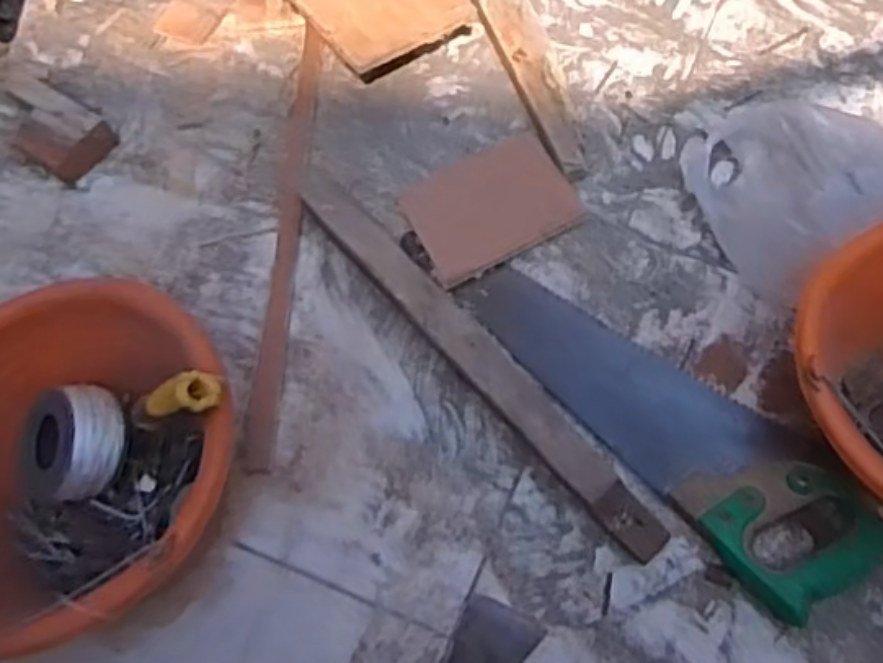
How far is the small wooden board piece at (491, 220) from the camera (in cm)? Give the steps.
Endpoints: (416, 245), (561, 172)
Real size ≈ 16.5 cm
Apparent size = √((561 − 416)² + (245 − 172)²) = 162 px
Focal length ≈ 920 px
Depth = focal length × real size / apparent size = 920 × 16.5 / 162 = 93.7 cm
